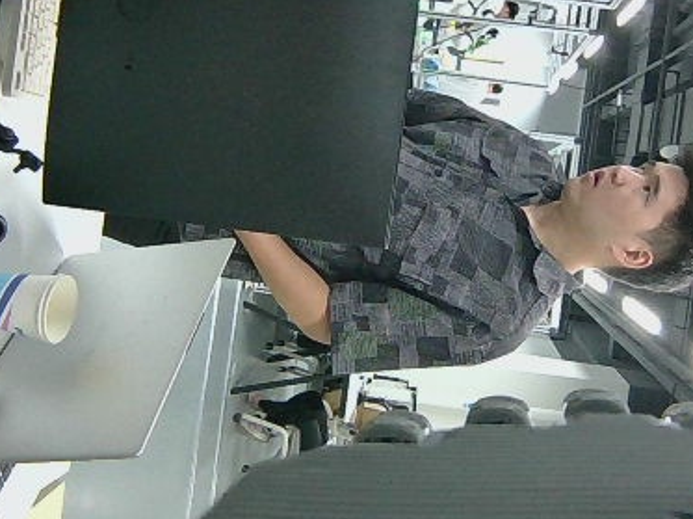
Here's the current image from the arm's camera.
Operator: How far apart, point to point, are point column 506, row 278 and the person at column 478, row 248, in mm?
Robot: 56mm
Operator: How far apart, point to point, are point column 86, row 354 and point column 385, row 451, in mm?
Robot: 850mm
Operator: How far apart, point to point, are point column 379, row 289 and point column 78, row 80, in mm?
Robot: 495mm
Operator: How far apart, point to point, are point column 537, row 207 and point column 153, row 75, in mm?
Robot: 602mm
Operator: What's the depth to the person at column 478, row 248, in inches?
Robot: 45.6in
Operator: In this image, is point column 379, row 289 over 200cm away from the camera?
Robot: no
